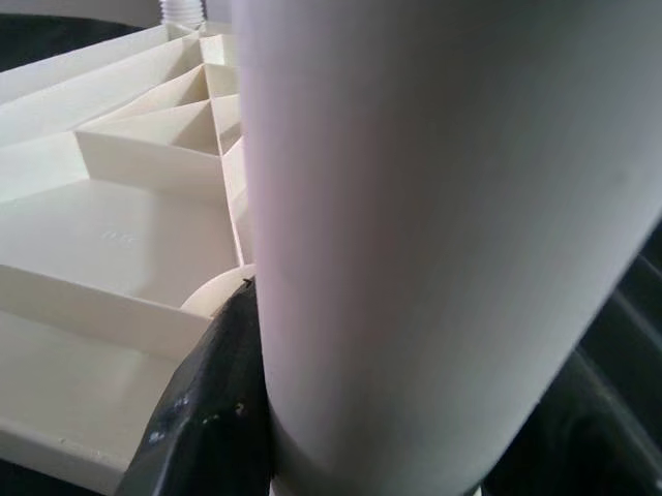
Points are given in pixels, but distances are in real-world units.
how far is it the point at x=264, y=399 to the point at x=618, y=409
Approx. 5.0 centimeters.
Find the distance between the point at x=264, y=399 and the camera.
Approx. 6.2 centimeters.
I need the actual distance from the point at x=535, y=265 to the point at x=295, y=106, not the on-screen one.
Approx. 3.5 centimeters.
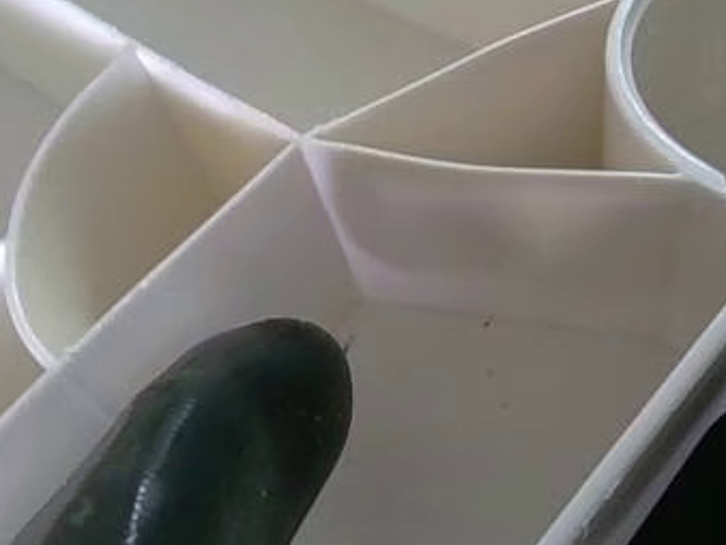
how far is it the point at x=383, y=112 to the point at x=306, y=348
Approx. 4.8 centimeters.
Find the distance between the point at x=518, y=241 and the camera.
Approx. 11.3 centimeters.
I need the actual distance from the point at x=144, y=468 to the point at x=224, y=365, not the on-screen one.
Approx. 1.7 centimeters.
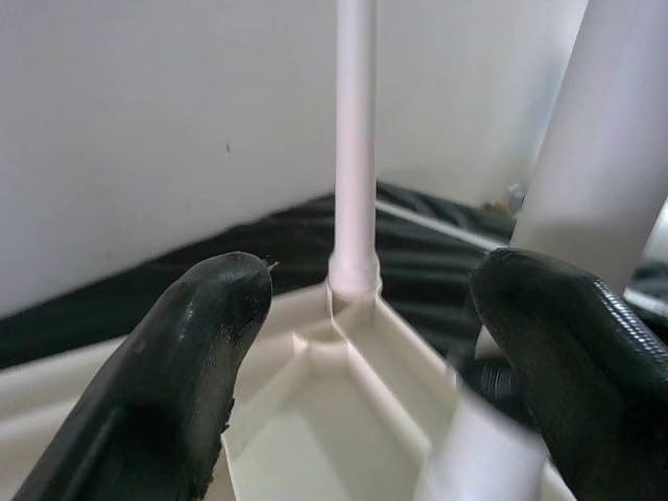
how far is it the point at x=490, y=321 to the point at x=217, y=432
Approx. 5.9 centimeters.
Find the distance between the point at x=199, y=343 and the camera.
Approx. 6.6 centimeters.
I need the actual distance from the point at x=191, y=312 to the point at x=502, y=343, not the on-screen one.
Approx. 6.1 centimeters.
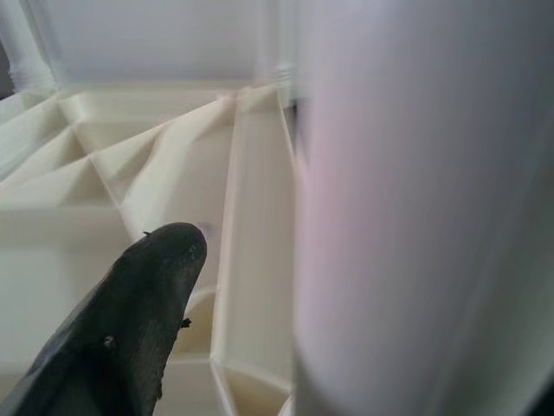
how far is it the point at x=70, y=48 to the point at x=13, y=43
Approx. 7.0 centimeters.
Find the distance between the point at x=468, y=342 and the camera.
Approx. 9.3 centimeters.
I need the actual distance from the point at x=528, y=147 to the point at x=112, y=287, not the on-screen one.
Approx. 9.8 centimeters.
